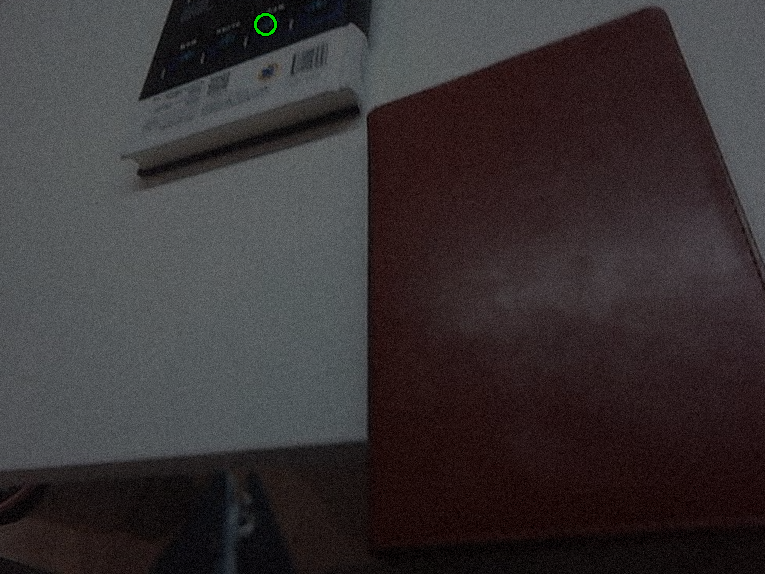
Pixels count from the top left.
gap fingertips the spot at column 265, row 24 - 0.415 meters.
